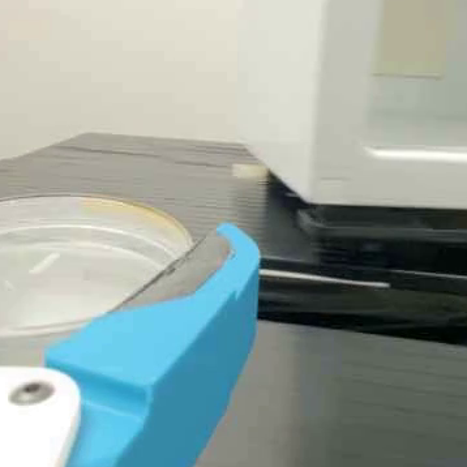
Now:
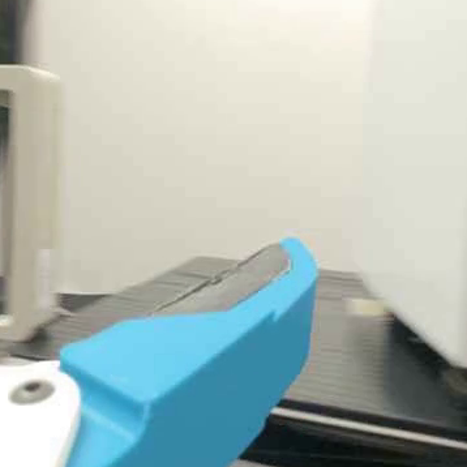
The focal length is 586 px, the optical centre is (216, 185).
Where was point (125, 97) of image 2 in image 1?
out of view
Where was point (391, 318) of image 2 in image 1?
[270, 179]
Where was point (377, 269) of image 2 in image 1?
[253, 126]
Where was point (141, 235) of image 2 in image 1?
[31, 114]
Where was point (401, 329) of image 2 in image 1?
[278, 187]
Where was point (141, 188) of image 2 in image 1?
[26, 63]
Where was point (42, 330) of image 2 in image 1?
out of view
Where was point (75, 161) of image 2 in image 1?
out of view
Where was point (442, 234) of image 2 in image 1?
[301, 75]
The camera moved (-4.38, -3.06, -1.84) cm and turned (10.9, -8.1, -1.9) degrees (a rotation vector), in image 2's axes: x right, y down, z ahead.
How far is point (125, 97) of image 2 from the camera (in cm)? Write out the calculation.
In image 1: out of view, so can't triangulate
Depth by eye: about 133.6 cm
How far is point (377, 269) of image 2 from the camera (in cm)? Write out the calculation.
In image 1: (253, 126)
Lens distortion: small
Without the rotation = (253, 126) rotated by (-10.9, 8.1, 1.9) degrees = (338, 241)
Parallax in x = 338 - 377 = -39 px
Pixels from centre = 338 - 216 = 122 px
Depth = (focal length * move right - pixels from centre * move ahead) / parallax = (586 * (-4.38) - 122 * (-1.84)) / (-39) = (-2566.68 - (-224.48)) / (-39) = -2342.2 / (-39) = 60.1 cm
